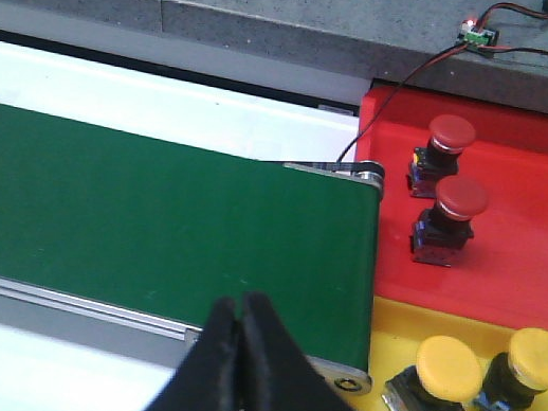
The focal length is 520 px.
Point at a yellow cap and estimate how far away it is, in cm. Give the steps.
Location: (449, 370)
Endpoints: (417, 369), (480, 369)
Size in the image = 480 - 417 = 63 px
Actual size ~ 3.6 cm
Depth = focal length * actual size / size in the image = 520 * 3.6 / 63 = 29.7 cm
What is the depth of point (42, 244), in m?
0.342
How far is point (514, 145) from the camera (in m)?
0.530
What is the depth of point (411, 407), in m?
0.324
